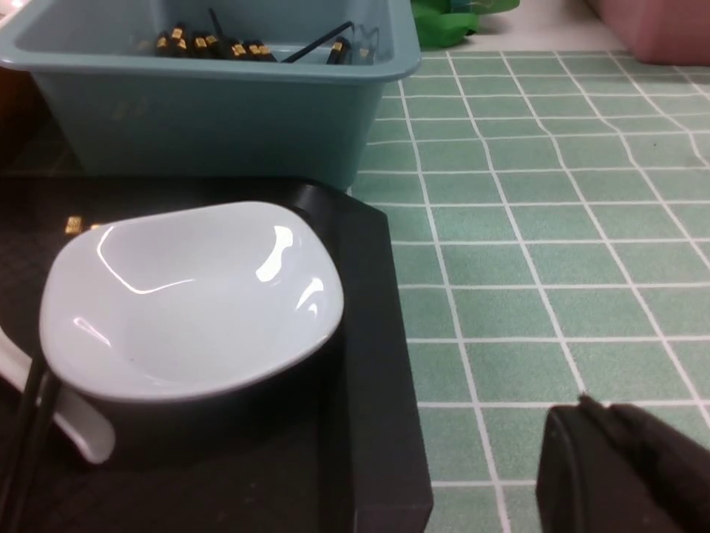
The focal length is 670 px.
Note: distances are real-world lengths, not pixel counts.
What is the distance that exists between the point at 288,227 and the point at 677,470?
0.260 meters

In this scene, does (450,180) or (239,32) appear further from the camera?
(239,32)

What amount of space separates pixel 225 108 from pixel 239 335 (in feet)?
0.416

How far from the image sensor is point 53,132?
0.484 m

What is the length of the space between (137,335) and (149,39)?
367 mm

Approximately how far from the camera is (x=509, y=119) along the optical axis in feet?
1.698

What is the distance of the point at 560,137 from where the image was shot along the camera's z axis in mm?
496

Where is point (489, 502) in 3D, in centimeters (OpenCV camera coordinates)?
(5.1, 9.0, 25.7)

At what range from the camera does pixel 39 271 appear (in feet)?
1.165

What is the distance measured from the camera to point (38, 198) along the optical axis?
38.5 centimetres

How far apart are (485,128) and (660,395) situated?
263 mm

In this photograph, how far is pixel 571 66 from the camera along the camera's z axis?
0.600m

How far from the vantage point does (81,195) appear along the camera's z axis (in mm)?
387

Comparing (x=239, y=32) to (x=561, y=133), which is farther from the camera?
(x=239, y=32)

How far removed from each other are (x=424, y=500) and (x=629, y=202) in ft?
0.919

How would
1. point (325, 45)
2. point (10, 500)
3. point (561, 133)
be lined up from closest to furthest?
point (10, 500) < point (561, 133) < point (325, 45)

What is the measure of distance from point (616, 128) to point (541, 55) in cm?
14.8

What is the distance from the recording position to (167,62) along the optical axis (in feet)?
1.111

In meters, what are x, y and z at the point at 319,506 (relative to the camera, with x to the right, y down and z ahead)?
(-0.013, 0.089, 0.249)

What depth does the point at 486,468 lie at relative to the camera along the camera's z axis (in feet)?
0.884

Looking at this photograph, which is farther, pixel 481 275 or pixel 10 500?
pixel 481 275

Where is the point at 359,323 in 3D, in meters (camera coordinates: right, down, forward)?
(0.002, 0.025, 0.291)

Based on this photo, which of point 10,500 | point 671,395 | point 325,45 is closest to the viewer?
point 10,500
